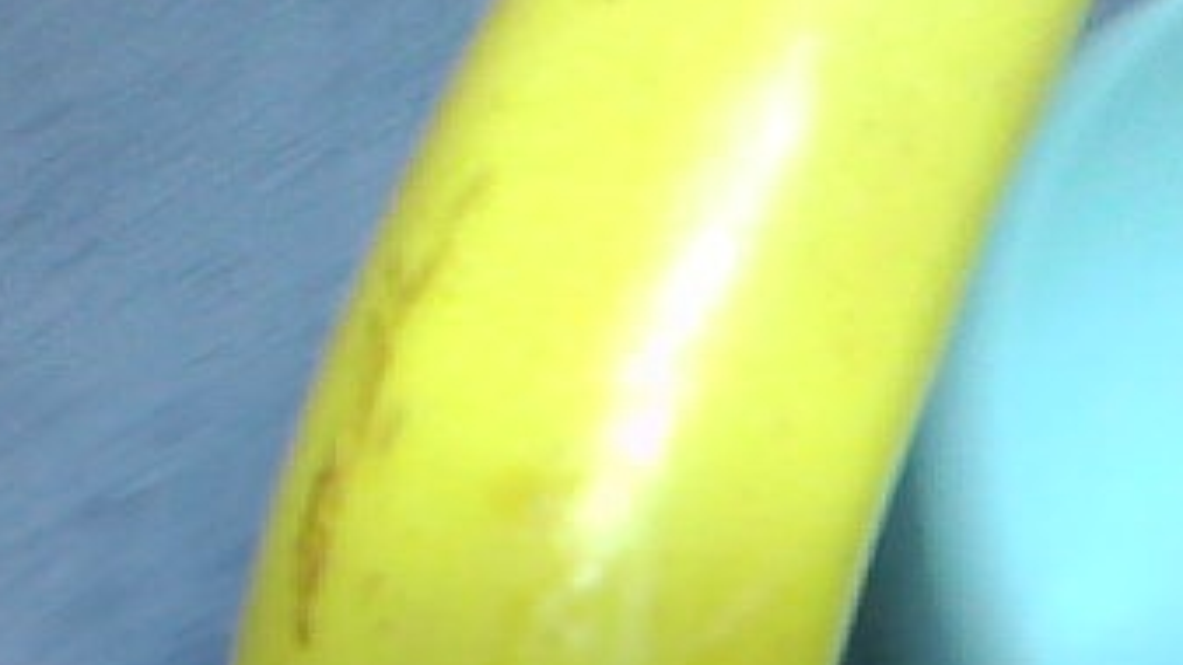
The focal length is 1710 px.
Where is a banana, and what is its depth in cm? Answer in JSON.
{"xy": [607, 425], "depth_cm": 9.8}
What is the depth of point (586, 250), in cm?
10.1
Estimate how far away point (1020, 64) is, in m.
0.113
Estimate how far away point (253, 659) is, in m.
0.106
